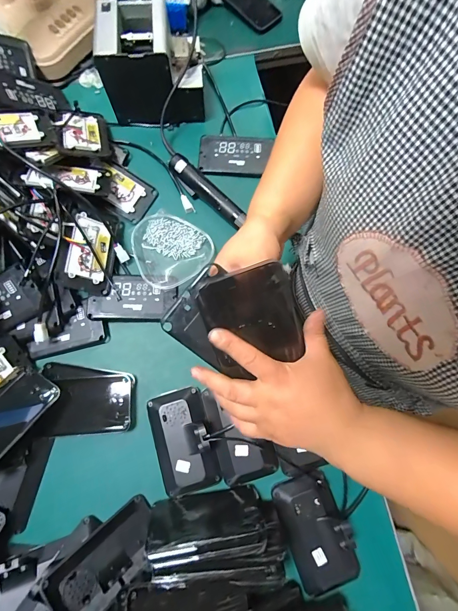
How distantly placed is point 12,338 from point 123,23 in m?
0.59

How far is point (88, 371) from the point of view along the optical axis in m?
0.52

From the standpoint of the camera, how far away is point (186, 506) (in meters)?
0.48

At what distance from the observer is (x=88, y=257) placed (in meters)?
0.53

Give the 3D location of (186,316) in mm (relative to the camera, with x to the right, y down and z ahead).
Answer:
(-43, 11, 306)

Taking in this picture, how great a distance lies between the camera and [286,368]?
0.975 feet

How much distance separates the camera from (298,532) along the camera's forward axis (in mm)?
461

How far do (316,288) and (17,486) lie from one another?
54.7 centimetres

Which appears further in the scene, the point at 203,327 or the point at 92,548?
the point at 92,548

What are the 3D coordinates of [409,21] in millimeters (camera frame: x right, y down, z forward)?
(108, -169, 183)

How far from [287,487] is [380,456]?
0.27 meters

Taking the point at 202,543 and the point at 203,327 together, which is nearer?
the point at 203,327

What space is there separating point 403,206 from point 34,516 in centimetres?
67.0

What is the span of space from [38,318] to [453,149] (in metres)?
0.58

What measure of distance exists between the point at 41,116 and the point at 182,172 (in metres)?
0.27

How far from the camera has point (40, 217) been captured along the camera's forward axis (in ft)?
1.70

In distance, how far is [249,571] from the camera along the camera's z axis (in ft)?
1.32

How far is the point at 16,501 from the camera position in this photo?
477 millimetres

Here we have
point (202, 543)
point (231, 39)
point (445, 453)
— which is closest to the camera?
point (445, 453)

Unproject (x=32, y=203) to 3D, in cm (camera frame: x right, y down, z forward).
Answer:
(-32.0, -16.6, 49.3)

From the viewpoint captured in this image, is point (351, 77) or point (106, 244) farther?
point (106, 244)

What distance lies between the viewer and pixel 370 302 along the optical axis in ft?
0.91

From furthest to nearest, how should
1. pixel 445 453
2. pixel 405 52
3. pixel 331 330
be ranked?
pixel 331 330
pixel 445 453
pixel 405 52
